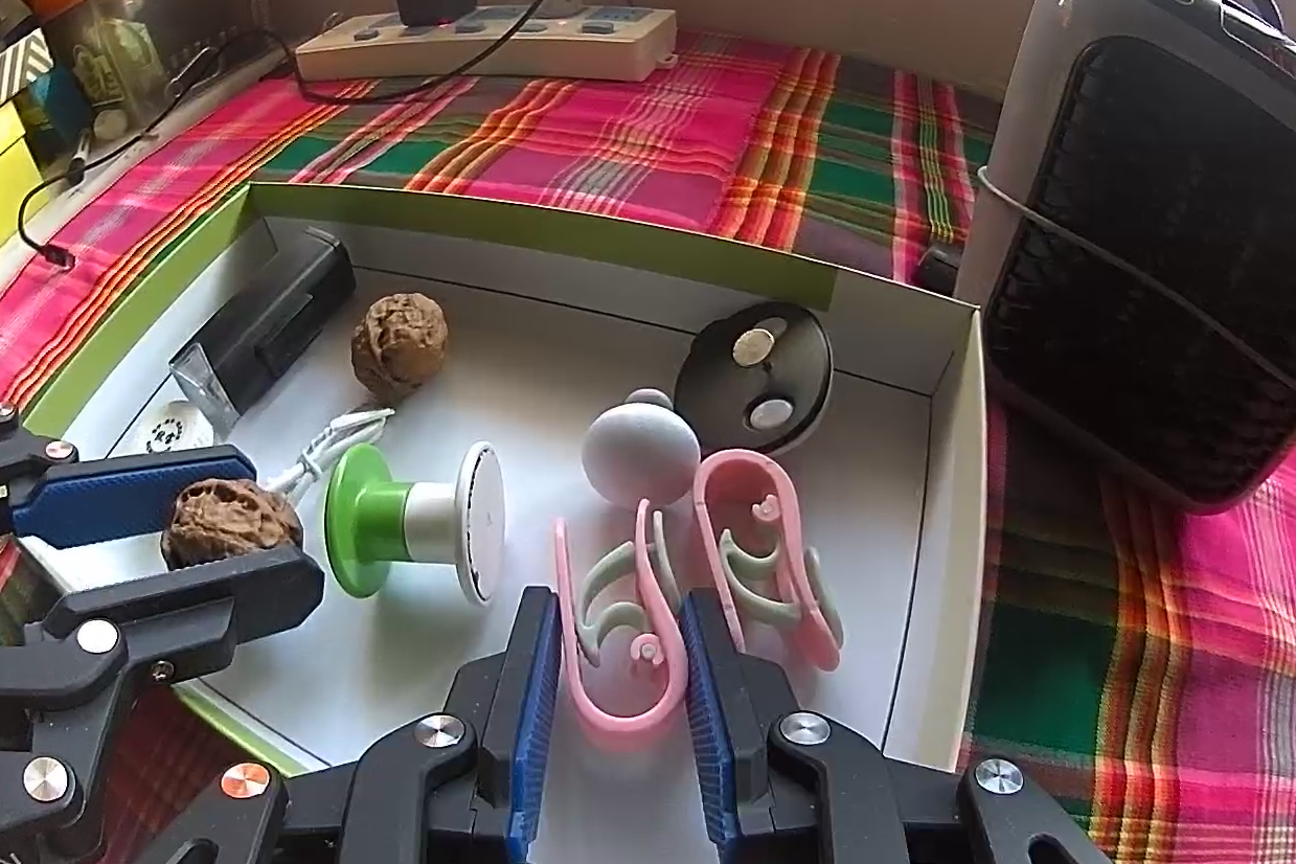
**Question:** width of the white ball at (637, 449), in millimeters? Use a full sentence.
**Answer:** Edge to edge, the white ball at (637, 449) spans 25 mm.

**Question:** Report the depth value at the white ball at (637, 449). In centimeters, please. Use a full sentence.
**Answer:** The white ball at (637, 449) is at a depth of 13.5 cm.

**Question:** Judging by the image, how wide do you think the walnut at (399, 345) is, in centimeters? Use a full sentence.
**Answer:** To fit around the walnut at (399, 345), the fingers should spread 2.8 cm.

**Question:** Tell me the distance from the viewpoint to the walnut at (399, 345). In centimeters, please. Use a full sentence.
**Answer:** The walnut at (399, 345) appears at a camera distance of 15.5 cm.

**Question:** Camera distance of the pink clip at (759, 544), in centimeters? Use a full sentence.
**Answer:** The pink clip at (759, 544) is at a depth of 12.8 cm.

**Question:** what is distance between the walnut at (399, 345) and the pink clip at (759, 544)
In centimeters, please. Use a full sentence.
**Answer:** As the crow flies, the walnut at (399, 345) to the pink clip at (759, 544) is 9.9 cm.

